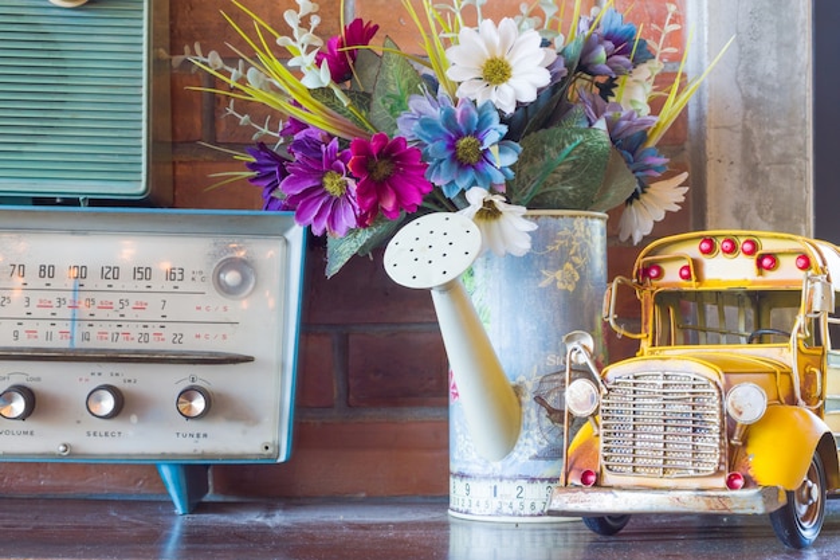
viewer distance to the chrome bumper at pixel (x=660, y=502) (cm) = 92.9
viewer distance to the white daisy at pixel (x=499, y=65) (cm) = 104.0
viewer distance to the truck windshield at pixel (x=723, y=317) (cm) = 115.5
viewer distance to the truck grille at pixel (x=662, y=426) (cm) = 97.5
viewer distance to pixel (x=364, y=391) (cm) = 126.0
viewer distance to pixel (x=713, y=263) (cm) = 106.2
